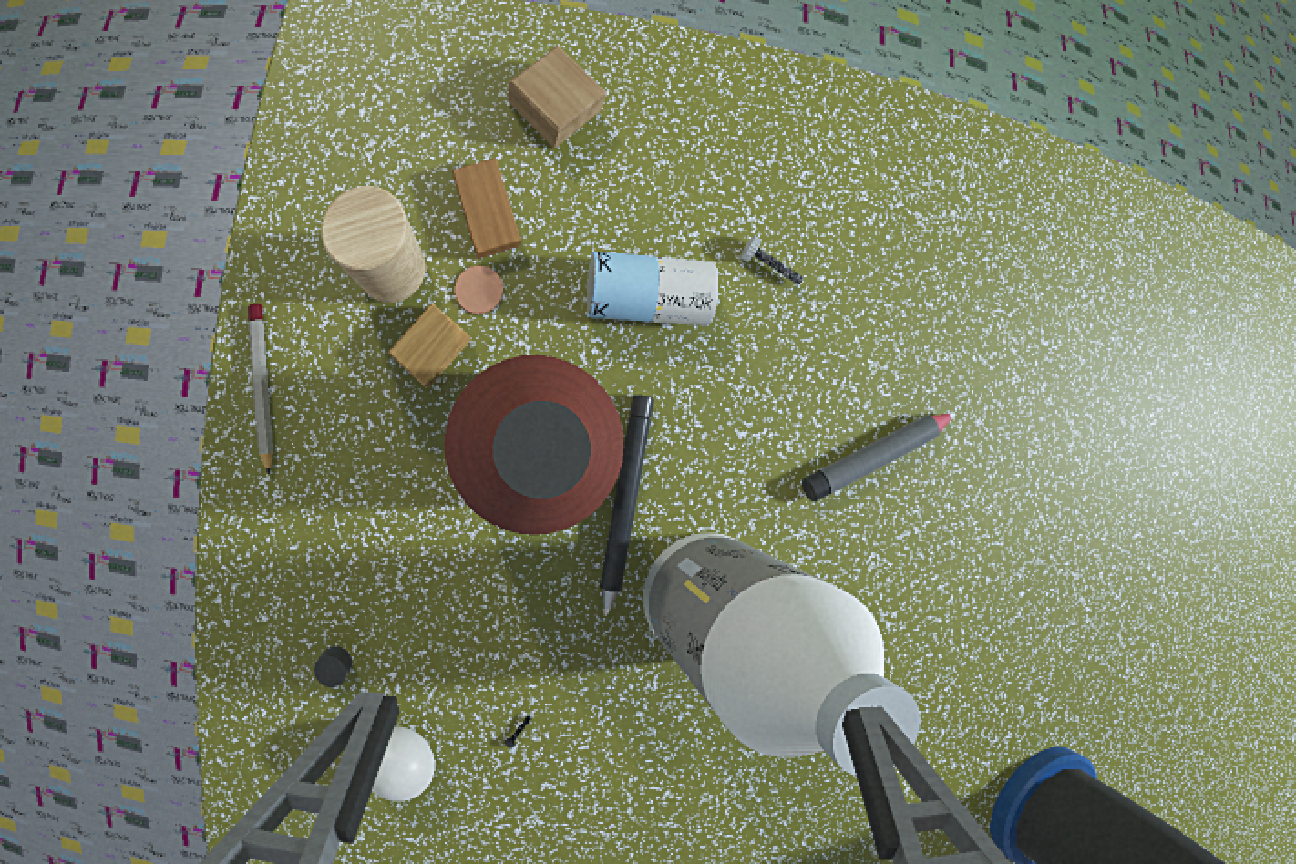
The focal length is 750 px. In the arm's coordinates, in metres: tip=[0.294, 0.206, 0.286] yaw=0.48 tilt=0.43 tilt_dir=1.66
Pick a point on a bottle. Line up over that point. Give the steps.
Bottle: at (533, 445)
Going straight down, the gripper lands at: (537, 522)
Error right in the picture ≈ -0.010 m
Error up in the picture ≈ 0.043 m
Picture right, in the arm's axes = (cos(yaw), sin(yaw)) = (cos(0.48), sin(0.48)) = (0.887, 0.462)
Picture up, in the arm's axes = (-sin(yaw), cos(yaw)) = (-0.462, 0.887)
Move = error right * picture right + error up * picture up = -0.010 * (0.887, 0.462) + 0.043 * (-0.462, 0.887) = (-0.029, 0.034) m
New position = tip + move = (0.294, 0.206) + (-0.029, 0.034) = (0.265, 0.240) m
Distance to move = sqrt((-0.029)^2 + 0.034^2) = 0.045 m
Lined up already (within 0.02 m)? 0.045 >= 0.02, so no
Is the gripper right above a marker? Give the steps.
Marker: at (626, 498)
Going straight down, the gripper lands at: (537, 522)
Error right in the picture ≈ 0.043 m
Error up in the picture ≈ 0.014 m
Picture right, in the arm's axes = (cos(yaw), sin(yaw)) = (cos(0.48), sin(0.48)) = (0.887, 0.462)
Picture up, in the arm's axes = (-sin(yaw), cos(yaw)) = (-0.462, 0.887)
Move = error right * picture right + error up * picture up = 0.043 * (0.887, 0.462) + 0.014 * (-0.462, 0.887) = (0.032, 0.032) m
New position = tip + move = (0.294, 0.206) + (0.032, 0.032) = (0.326, 0.238) m
Distance to move = sqrt(0.032^2 + 0.032^2) = 0.045 m
Lined up (within 0.02 m)? 0.045 >= 0.02, so no
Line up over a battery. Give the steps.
Battery: at (651, 288)
Going straight down, the gripper lands at: (537, 522)
Error right in the picture ≈ 0.049 m
Error up in the picture ≈ 0.115 m
Picture right, in the arm's axes = (cos(yaw), sin(yaw)) = (cos(0.48), sin(0.48)) = (0.887, 0.462)
Picture up, in the arm's axes = (-sin(yaw), cos(yaw)) = (-0.462, 0.887)
Move = error right * picture right + error up * picture up = 0.049 * (0.887, 0.462) + 0.115 * (-0.462, 0.887) = (-0.010, 0.125) m
New position = tip + move = (0.294, 0.206) + (-0.010, 0.125) = (0.284, 0.331) m
Distance to move = sqrt((-0.010)^2 + 0.125^2) = 0.125 m
Lined up already (within 0.02 m)? 0.125 >= 0.02, so no
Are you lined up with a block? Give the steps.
Block: at (429, 345)
Going straight down, the gripper lands at: (537, 522)
Error right in the picture ≈ -0.056 m
Error up in the picture ≈ 0.085 m
Picture right, in the arm's axes = (cos(yaw), sin(yaw)) = (cos(0.48), sin(0.48)) = (0.887, 0.462)
Picture up, in the arm's axes = (-sin(yaw), cos(yaw)) = (-0.462, 0.887)
Move = error right * picture right + error up * picture up = -0.056 * (0.887, 0.462) + 0.085 * (-0.462, 0.887) = (-0.089, 0.050) m
New position = tip + move = (0.294, 0.206) + (-0.089, 0.050) = (0.205, 0.256) m
Distance to move = sqrt((-0.089)^2 + 0.050^2) = 0.102 m
Lined up (within 0.02 m)? 0.102 >= 0.02, so no
